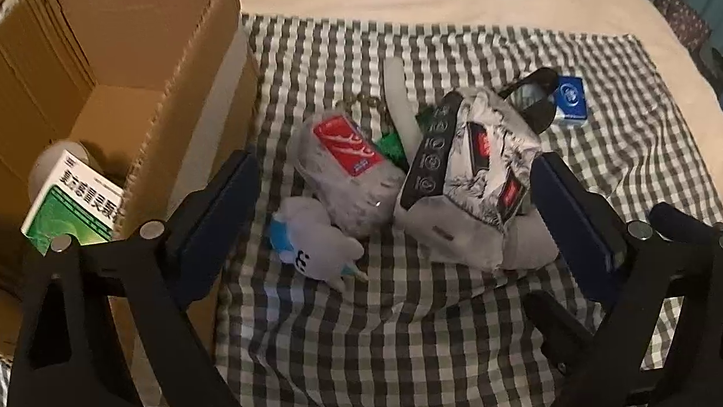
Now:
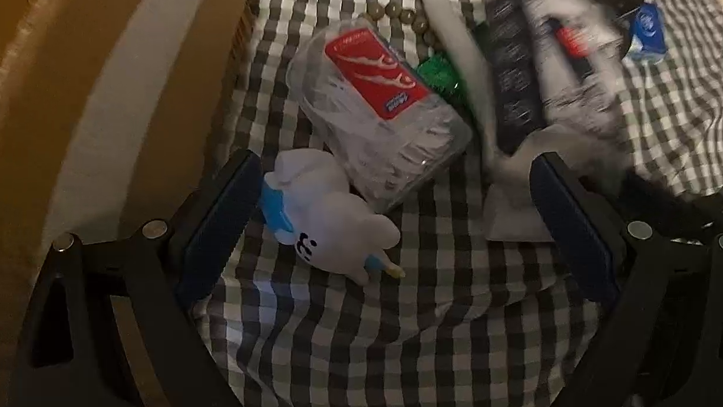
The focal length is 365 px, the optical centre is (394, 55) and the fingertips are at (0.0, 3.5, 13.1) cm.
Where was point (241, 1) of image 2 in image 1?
[253, 94]
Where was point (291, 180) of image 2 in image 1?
[292, 216]
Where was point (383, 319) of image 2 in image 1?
[355, 313]
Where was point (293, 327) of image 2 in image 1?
[292, 320]
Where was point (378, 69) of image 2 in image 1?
[348, 144]
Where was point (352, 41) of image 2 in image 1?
[331, 125]
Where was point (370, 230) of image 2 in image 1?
[345, 247]
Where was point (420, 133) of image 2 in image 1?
[376, 185]
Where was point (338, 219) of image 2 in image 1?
[323, 241]
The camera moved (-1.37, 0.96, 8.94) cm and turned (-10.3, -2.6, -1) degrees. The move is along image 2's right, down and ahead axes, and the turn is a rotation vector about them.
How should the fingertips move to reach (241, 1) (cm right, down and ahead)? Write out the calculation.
Match in image 1: (253, 94)
Lens distortion: small
Corrected for the turn = (253, 94) rotated by (10.3, 2.6, 1) degrees = (272, 26)
Parallax in x = 272 − 241 = 31 px
Pixels from centre = 272 − 394 = -122 px
Depth = (focal length × move right − pixels from centre × move ahead) ÷ parallax = (365 × (-1.37) − (-122) × 8.94) ÷ 31 = (-500.05 − (-1090.68)) ÷ 31 = 590.63 ÷ 31 = 19.1 cm
Right of the camera ≈ -8.6 cm
Down from the camera ≈ -3.0 cm
From the fingertips = (right, down, depth) − fingertips = (-8.6, -3.0, 19.1) − (0.0, 3.5, 13.1) = (-8.6, -6.5, 6.0) cm
Between the fingers? no
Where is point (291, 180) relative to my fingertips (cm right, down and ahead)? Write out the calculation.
Match in image 1: (292, 216)
Lens distortion: too large to triangulate
Depth by eye ≈ 15.4 cm
Right of the camera ≈ -4.6 cm
Down from the camera ≈ 5.6 cm
From the fingertips = (right, down, depth) − fingertips = (-4.6, 5.6, 15.4) − (0.0, 3.5, 13.1) = (-4.6, 2.1, 2.3) cm
Between the fingers? no
